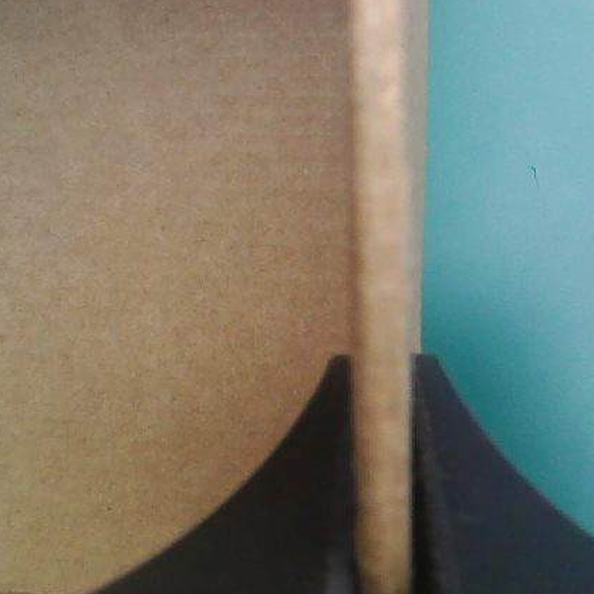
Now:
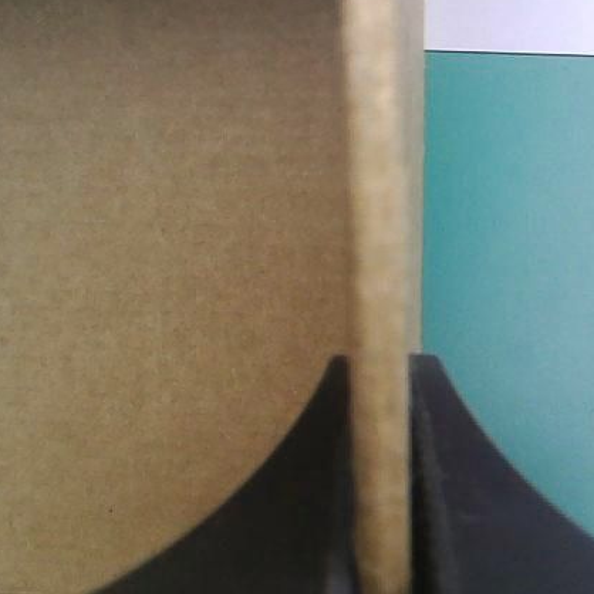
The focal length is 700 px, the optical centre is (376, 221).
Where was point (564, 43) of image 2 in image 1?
out of view
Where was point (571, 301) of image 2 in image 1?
[511, 153]
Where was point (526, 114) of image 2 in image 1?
out of view
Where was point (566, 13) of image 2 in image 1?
out of view
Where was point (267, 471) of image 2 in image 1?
on the gripper
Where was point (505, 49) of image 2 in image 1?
out of view
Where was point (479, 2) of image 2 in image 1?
out of view
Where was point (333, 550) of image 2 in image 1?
on the gripper
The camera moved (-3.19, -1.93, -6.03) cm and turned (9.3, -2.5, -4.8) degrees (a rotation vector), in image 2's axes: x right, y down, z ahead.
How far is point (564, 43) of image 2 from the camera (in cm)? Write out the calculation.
Same point in image 1: out of view, so can't triangulate
Depth by eye: about 54.9 cm
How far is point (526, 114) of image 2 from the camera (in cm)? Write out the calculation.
Same point in image 1: out of view, so can't triangulate
Depth by eye: about 53.1 cm
